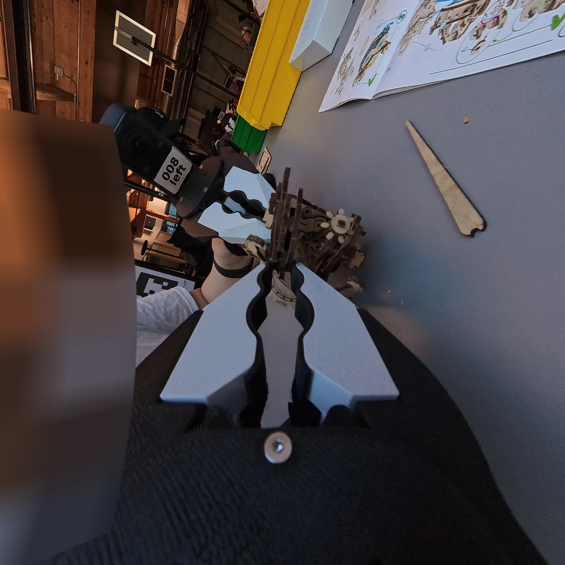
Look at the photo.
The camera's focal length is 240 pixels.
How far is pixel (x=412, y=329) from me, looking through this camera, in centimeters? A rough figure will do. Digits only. 12
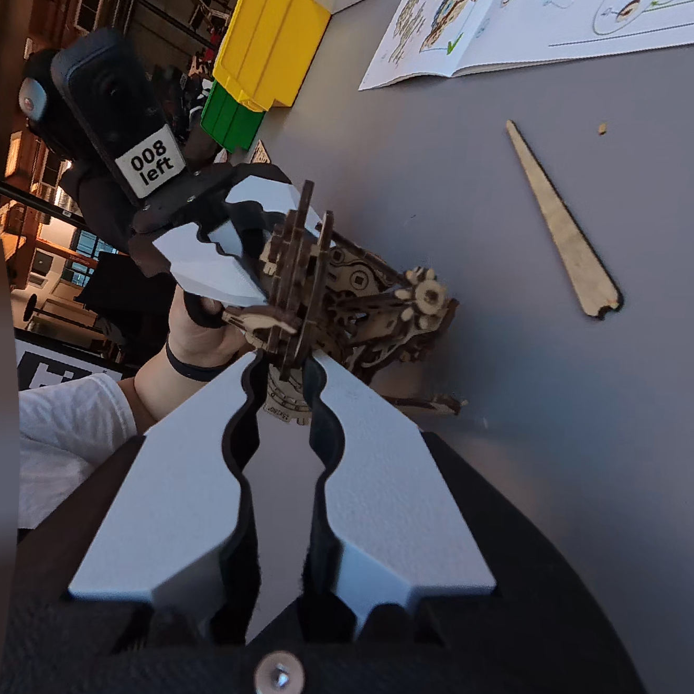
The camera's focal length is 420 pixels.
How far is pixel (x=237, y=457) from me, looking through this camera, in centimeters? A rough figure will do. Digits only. 10
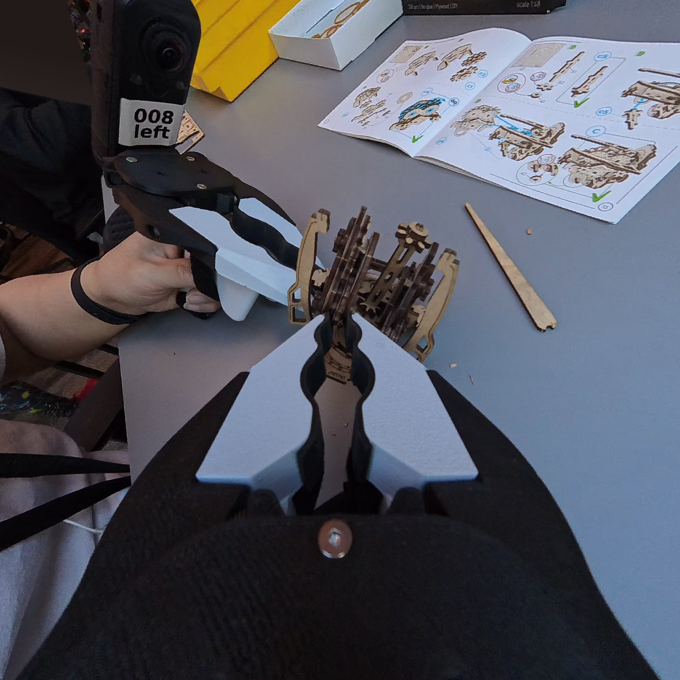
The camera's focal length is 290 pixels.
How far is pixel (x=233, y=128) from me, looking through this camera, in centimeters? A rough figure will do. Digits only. 42
